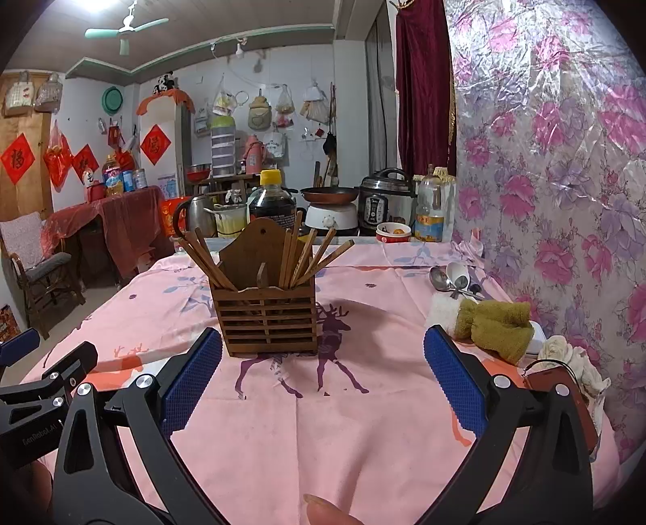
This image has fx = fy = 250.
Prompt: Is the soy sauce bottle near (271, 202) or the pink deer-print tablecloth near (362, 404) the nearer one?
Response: The pink deer-print tablecloth.

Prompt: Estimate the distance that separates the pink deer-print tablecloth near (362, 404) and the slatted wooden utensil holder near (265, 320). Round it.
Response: Approximately 17 cm.

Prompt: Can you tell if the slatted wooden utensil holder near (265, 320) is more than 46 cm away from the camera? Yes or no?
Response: No.

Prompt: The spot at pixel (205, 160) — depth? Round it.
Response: Approximately 232 cm.

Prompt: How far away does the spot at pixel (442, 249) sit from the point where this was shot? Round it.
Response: Approximately 70 cm.

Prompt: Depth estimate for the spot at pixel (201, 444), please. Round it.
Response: Approximately 20 cm.

